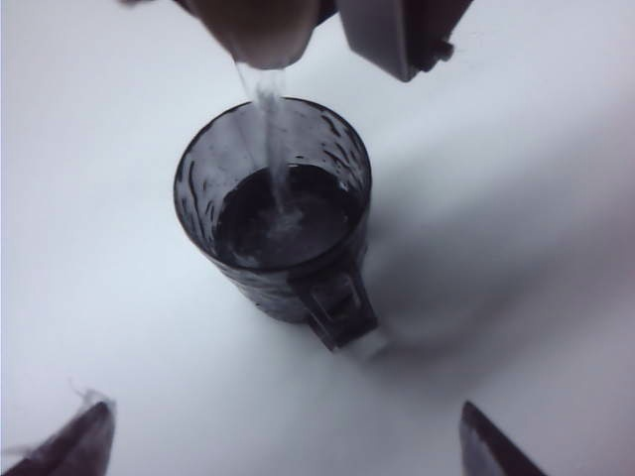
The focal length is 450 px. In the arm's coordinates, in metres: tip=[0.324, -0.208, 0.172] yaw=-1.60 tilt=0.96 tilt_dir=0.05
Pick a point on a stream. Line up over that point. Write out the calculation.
Stream: at (270, 130)
Spot straight below the gripper: (337, 443)
Offset right in the image ~ -0.024 m
Offset up in the image ~ 0.122 m
Image right, in the arm's axes = (cos(yaw), sin(yaw)) = (cos(-1.60), sin(-1.60)) = (-0.029, -1.000)
Image up, in the arm's axes = (-sin(yaw), cos(yaw)) = (1.000, -0.029)
Move = offset right * image right + offset up * image up = -0.024 * (-0.029, -1.000) + 0.122 * (1.000, -0.029) = (0.123, 0.020) m
Goal = tip + move = (0.324, -0.208) + (0.123, 0.020) = (0.447, -0.188) m
Length of the move = sqrt(0.123**2 + 0.020**2) = 0.125 m
Lined up before moving (within 0.02 m)? 0.125 >= 0.02, so no
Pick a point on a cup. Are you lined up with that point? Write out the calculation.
Cup: at (273, 203)
Spot straight below the gripper: (337, 443)
Offset right in the image ~ -0.033 m
Offset up in the image ~ 0.116 m
Image right, in the arm's axes = (cos(yaw), sin(yaw)) = (cos(-1.60), sin(-1.60)) = (-0.029, -1.000)
Image up, in the arm's axes = (-sin(yaw), cos(yaw)) = (1.000, -0.029)
Move = offset right * image right + offset up * image up = -0.033 * (-0.029, -1.000) + 0.116 * (1.000, -0.029) = (0.117, 0.030) m
Goal = tip + move = (0.324, -0.208) + (0.117, 0.030) = (0.441, -0.178) m
Length of the move = sqrt(0.117**2 + 0.030**2) = 0.121 m
Lined up (within 0.02 m)? 0.121 >= 0.02, so no
